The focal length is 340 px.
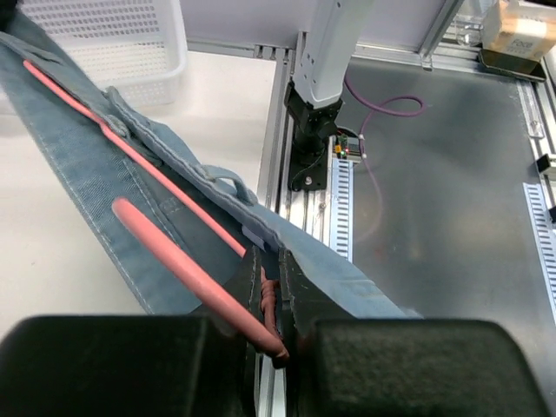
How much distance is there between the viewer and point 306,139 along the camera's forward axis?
0.581 m

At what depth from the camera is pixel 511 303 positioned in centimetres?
54.5

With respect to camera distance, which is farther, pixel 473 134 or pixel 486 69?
pixel 486 69

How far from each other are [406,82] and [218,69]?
1.332ft

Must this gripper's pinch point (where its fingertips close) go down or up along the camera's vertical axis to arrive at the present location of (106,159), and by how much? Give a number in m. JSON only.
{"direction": "up", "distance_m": 0.052}

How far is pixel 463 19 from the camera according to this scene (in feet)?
2.620

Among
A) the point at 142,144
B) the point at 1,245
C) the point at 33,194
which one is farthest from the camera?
the point at 33,194

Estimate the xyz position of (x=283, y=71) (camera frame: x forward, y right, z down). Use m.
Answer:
(0.734, 0.009, -0.305)

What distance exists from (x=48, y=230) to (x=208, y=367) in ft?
2.091

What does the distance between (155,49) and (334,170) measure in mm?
471

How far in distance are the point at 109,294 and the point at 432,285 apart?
51.0cm

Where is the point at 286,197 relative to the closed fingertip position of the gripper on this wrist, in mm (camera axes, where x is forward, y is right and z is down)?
(453, 14, -44)

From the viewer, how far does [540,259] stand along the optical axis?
0.581 metres

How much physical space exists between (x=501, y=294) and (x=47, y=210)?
0.768 meters

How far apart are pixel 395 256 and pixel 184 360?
1.891 feet

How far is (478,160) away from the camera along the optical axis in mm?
656

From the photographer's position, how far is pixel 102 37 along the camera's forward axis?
2.359 feet

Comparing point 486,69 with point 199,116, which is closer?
point 199,116

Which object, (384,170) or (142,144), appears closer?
(142,144)

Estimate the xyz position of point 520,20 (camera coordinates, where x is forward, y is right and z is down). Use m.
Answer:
(0.720, 0.518, -0.411)

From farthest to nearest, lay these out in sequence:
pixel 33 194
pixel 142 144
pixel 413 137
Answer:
pixel 413 137
pixel 33 194
pixel 142 144

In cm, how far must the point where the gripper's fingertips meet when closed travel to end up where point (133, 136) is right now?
12.4

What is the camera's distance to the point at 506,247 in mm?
585

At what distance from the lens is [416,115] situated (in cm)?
69.4

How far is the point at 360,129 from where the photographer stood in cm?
67.3

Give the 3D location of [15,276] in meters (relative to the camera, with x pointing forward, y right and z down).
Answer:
(0.516, -0.407, 0.100)

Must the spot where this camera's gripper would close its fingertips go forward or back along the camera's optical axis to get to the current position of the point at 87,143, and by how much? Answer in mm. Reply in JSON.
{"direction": "forward", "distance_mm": 66}
